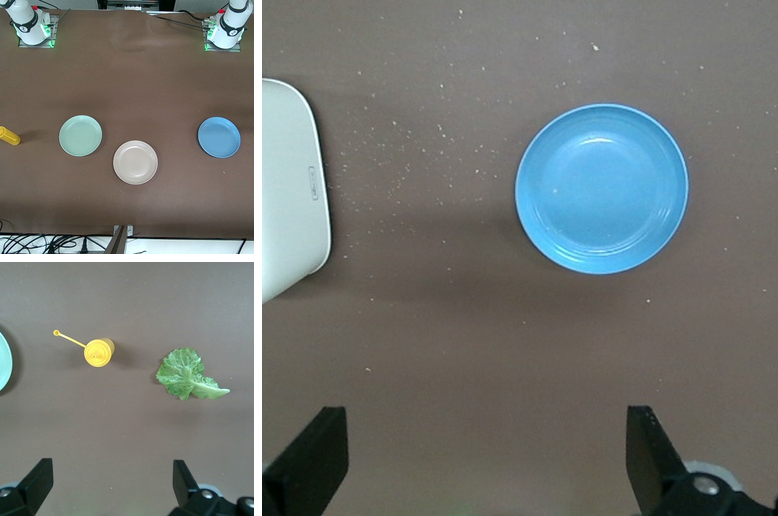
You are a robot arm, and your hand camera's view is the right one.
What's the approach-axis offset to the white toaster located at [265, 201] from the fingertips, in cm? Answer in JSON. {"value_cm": 27.5}
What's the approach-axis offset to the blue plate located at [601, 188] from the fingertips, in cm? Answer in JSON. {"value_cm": 40.6}
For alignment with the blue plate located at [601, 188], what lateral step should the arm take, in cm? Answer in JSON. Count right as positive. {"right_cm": 10.8}
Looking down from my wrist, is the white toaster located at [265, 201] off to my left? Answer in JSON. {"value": true}
